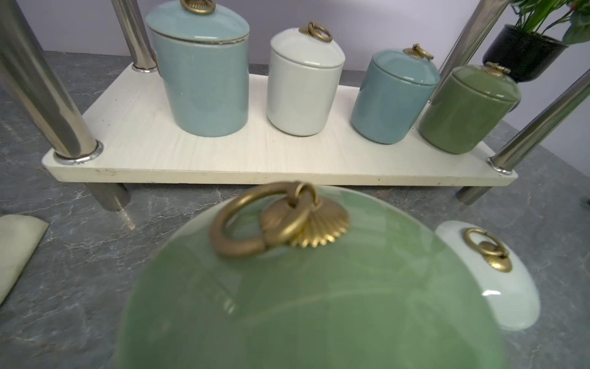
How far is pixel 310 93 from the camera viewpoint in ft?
0.65

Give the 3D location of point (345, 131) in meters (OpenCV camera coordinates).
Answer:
(0.061, -0.059, 0.262)

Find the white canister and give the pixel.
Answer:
(498,278)

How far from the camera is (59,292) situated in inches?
6.33

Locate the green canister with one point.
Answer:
[303, 287]

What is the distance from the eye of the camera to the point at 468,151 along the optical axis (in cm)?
27.0

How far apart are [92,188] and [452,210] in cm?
42.7

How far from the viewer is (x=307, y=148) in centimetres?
22.7

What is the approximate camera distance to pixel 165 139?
7.76 inches

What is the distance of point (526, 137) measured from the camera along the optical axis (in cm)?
24.1

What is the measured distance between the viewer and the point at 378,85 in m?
0.22

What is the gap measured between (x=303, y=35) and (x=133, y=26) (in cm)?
20.5

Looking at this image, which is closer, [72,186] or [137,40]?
[72,186]

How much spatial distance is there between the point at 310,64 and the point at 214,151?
0.380 ft

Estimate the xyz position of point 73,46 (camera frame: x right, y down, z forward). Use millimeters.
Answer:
(-432, -245, 398)

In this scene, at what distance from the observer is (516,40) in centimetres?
32.8

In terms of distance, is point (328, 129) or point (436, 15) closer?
point (328, 129)

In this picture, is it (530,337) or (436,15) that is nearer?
(530,337)

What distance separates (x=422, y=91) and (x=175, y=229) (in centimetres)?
28.3
